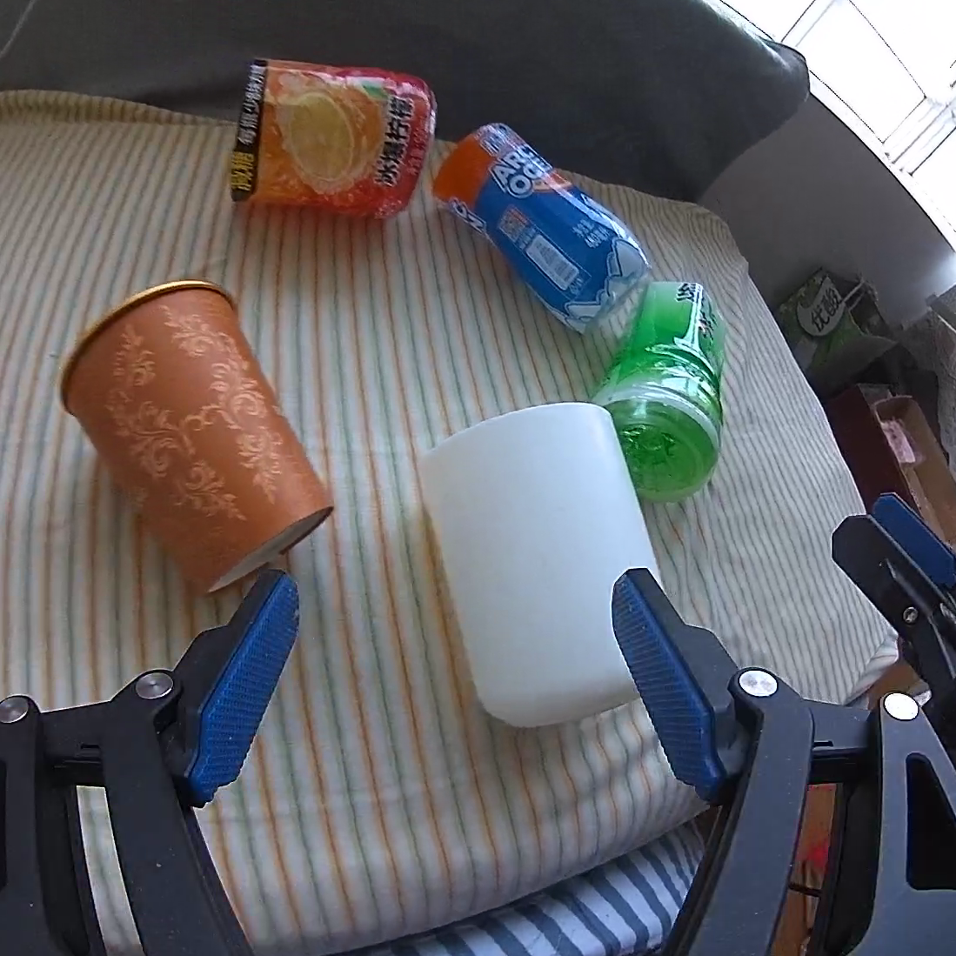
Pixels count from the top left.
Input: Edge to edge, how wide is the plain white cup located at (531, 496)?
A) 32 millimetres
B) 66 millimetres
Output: B
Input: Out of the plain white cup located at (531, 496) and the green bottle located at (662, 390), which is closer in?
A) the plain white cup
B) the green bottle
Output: A
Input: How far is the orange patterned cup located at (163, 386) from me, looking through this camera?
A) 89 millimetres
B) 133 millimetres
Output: B
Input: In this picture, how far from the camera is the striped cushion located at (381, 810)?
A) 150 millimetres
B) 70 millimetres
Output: A
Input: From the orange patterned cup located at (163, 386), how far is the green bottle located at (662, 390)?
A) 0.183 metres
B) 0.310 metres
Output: A
